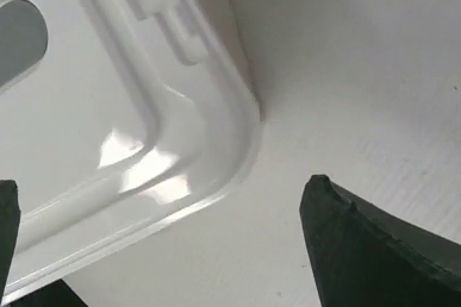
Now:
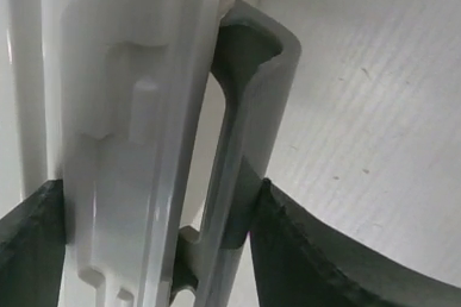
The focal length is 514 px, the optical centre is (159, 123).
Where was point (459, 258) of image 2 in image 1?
out of view
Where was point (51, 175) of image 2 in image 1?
moved
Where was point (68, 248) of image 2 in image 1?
moved
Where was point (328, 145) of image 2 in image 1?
hidden
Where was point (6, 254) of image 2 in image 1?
on the gripper
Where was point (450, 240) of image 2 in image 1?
out of view
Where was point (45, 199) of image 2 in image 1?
on the gripper
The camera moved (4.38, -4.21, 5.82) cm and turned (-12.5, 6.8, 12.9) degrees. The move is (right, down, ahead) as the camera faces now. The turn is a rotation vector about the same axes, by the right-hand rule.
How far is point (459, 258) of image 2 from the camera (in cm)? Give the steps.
Match in image 1: out of view, so can't triangulate
Depth by eye: about 26.5 cm
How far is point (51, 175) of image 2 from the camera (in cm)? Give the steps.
Match in image 1: it moved, so can't triangulate
Depth by eye: about 13.3 cm
